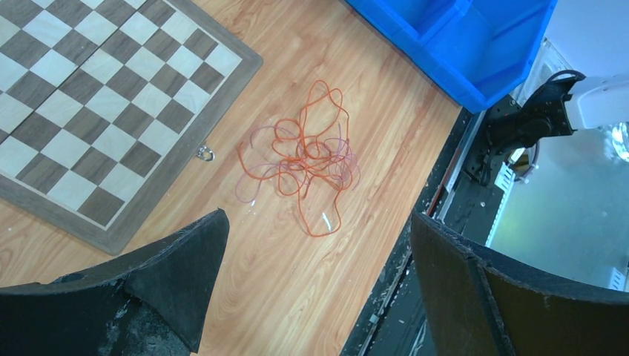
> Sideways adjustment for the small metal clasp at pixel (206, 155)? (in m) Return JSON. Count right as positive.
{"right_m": -0.141}
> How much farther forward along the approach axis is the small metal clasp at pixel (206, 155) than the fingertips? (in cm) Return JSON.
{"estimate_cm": 19.4}
